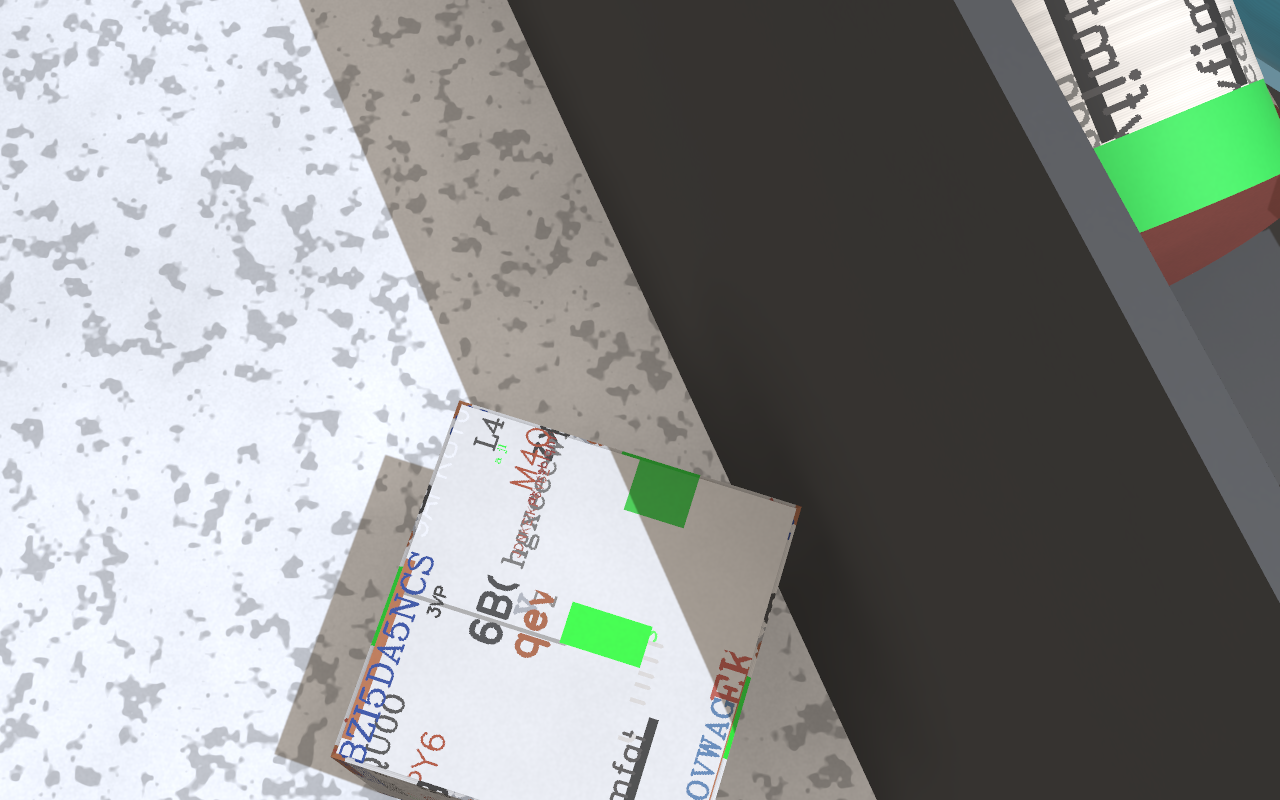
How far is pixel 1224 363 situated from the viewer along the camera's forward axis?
0.39m

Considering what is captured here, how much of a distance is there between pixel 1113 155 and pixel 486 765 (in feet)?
0.46

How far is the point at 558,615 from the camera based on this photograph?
299mm

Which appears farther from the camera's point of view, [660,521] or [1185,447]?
[660,521]

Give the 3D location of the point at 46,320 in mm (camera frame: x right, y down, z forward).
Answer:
(-130, -17, 388)

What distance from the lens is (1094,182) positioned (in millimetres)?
164

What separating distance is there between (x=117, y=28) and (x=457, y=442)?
0.539ft

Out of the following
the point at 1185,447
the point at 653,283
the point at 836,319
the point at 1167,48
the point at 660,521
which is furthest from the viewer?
the point at 653,283

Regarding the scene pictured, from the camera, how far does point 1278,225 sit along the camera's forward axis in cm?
40.0

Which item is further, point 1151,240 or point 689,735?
point 1151,240

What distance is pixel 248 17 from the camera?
0.41 metres

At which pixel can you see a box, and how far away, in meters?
(565, 625), 0.298 meters

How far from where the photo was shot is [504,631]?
0.976 ft

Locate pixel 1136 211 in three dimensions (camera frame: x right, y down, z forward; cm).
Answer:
(7.8, -3.0, 27.8)

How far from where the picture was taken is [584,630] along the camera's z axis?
29.8 centimetres

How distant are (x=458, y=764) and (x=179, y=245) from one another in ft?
0.52

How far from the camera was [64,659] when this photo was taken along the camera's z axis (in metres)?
0.37

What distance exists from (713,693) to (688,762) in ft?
0.04
